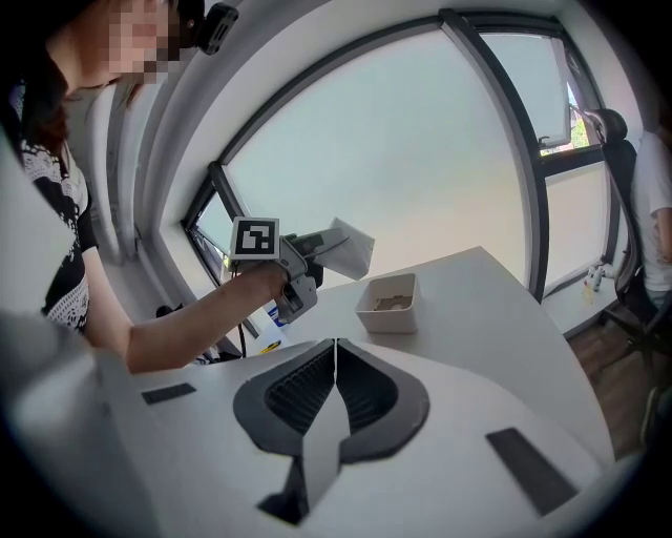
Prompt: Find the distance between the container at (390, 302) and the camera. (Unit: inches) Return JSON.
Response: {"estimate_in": 15.1}

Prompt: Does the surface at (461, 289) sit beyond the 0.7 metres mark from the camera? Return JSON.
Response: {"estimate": false}

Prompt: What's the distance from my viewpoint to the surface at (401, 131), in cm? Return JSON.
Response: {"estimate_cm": 56.7}

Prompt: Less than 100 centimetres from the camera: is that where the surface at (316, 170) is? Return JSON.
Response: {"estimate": true}

